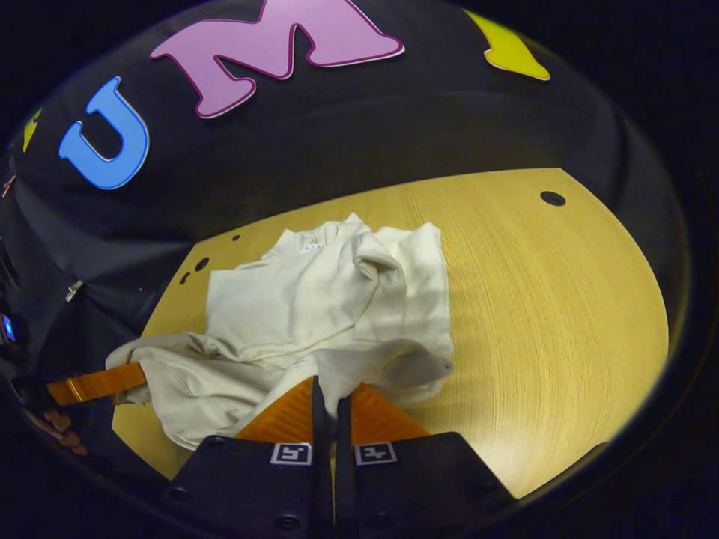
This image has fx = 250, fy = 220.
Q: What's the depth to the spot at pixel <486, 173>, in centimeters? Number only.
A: 46.5
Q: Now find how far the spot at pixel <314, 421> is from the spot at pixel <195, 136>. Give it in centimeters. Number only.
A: 52.0
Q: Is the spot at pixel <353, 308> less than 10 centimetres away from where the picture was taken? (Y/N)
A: N
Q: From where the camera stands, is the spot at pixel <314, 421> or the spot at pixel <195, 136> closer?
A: spot at pixel <314, 421>
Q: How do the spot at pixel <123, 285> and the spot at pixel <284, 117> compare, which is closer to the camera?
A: spot at pixel <284, 117>
